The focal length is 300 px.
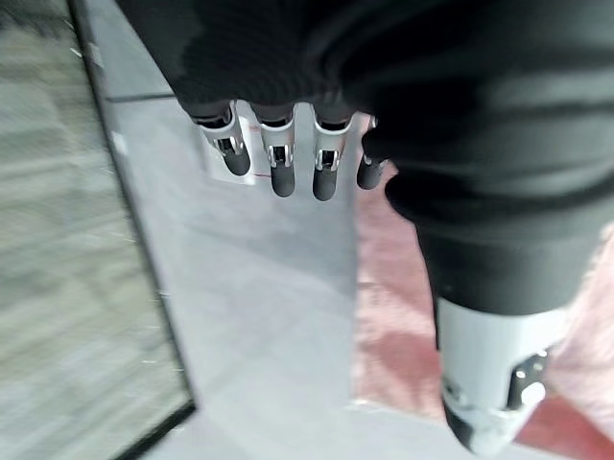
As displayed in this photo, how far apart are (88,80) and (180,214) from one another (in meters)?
0.320

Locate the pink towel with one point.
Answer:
(393,317)

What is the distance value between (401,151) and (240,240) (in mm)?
474

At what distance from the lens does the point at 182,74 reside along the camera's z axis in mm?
83

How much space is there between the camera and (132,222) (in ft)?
2.356

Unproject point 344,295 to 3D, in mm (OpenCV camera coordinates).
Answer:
(44, 69, 428)

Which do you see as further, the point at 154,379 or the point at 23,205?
the point at 154,379

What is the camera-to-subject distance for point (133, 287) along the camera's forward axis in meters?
0.762

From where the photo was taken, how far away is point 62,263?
62.6cm

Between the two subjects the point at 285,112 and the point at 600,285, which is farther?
the point at 600,285

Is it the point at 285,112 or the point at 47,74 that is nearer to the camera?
the point at 285,112

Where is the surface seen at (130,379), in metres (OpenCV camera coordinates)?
(-0.504, 0.365, 0.826)

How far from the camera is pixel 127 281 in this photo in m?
0.745

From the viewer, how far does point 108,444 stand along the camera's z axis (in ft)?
2.692

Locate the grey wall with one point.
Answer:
[260,288]

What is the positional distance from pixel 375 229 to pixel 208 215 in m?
0.335

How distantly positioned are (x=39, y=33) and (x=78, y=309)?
54.3 cm

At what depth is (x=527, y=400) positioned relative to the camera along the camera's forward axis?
0.087 meters

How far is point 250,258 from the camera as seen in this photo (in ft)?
1.709
